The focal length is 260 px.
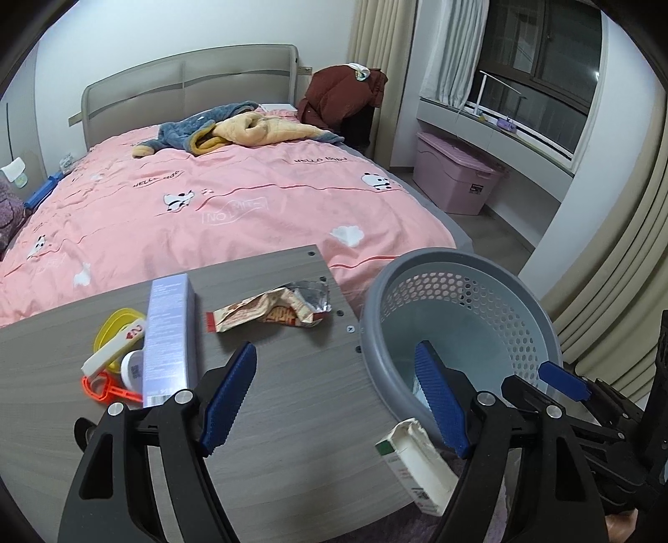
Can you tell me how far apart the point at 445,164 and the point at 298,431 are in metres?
1.881

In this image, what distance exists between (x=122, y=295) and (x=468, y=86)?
2623mm

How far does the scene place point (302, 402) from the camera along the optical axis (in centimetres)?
19.9

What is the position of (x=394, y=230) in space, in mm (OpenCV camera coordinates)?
(126, -117, 529)

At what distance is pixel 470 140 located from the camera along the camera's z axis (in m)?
1.432

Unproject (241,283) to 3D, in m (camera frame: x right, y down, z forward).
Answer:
(-0.106, -0.002, 0.278)

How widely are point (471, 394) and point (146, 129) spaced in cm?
207.5

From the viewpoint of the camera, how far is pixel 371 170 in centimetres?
79.5

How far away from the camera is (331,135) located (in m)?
1.038

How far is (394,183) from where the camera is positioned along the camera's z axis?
73.9cm

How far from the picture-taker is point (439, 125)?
161.6 centimetres

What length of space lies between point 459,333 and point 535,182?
1.426m

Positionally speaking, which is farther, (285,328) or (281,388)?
(285,328)

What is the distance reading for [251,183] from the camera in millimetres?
520

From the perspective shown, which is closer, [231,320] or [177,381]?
[177,381]

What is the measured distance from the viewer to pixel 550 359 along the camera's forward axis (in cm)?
22.8

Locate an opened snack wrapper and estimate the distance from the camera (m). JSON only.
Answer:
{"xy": [272, 311], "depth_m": 0.246}

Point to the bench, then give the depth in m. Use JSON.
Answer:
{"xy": [292, 418], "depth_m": 0.188}

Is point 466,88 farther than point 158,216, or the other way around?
point 466,88
